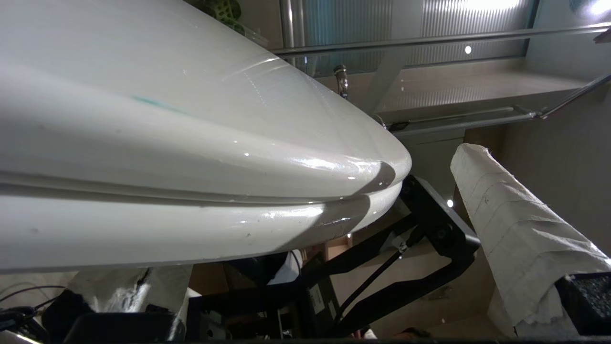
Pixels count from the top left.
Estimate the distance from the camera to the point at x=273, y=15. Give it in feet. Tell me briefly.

Estimated at 4.9 ft.

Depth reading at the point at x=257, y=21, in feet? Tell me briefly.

About 4.9 ft.

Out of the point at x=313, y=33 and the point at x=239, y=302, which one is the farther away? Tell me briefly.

the point at x=313, y=33

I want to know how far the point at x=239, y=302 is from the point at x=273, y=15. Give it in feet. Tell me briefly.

4.8 ft or so.

